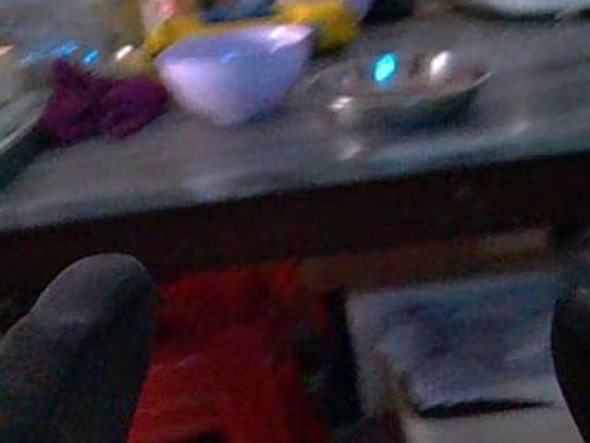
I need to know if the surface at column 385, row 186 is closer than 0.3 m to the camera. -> No.
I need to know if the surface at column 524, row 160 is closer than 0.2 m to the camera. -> No.
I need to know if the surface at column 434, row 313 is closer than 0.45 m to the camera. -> No.
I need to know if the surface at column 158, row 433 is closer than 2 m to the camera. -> Yes.
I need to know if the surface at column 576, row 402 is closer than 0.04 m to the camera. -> No.
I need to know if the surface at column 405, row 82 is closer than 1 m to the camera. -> Yes.
